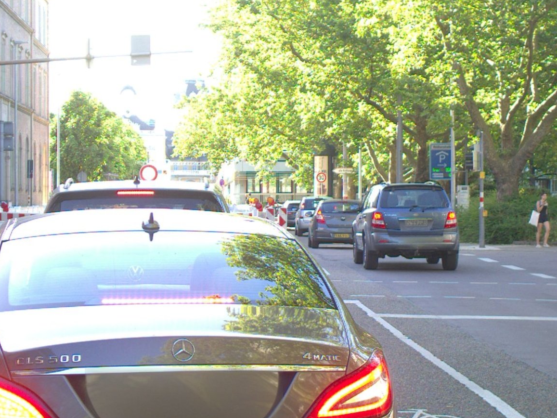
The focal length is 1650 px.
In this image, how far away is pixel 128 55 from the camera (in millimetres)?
47744

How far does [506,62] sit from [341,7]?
13.6 meters

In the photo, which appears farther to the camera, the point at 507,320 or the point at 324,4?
the point at 324,4

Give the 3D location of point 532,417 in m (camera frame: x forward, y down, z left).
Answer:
(11.58, 1.45, -1.77)

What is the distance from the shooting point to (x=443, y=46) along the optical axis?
5287cm

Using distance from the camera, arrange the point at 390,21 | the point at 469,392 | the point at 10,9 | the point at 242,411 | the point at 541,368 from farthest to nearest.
the point at 10,9 → the point at 390,21 → the point at 541,368 → the point at 469,392 → the point at 242,411

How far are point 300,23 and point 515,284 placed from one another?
1732 inches

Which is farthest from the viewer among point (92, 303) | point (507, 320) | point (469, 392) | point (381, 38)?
point (381, 38)

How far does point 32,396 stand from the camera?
5610 millimetres

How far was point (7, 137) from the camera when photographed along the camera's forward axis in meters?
60.4

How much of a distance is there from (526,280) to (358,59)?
1442 inches

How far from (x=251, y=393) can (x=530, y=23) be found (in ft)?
138

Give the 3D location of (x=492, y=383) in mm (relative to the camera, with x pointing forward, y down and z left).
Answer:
(13633, 1419, -1757)

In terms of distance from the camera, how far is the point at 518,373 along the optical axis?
14.5m

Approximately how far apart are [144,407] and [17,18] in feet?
226

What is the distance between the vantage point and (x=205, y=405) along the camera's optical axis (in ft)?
18.9

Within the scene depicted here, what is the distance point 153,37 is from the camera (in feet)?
157

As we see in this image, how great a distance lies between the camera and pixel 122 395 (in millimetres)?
5664

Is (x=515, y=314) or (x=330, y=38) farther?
(x=330, y=38)

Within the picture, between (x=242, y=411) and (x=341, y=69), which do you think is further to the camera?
(x=341, y=69)

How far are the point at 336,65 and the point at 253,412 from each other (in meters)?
62.6

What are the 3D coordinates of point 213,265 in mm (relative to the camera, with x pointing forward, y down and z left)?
(7643, 260, 298)

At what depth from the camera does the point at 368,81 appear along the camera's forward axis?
70.3m
